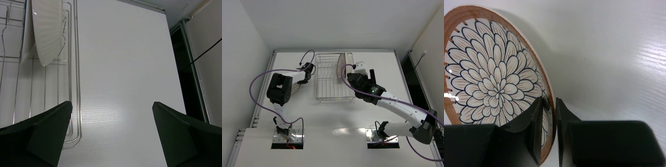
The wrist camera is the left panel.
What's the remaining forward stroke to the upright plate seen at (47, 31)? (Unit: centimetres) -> About 13.9 cm
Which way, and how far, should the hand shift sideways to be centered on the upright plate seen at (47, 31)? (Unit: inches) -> Left 4.3 in
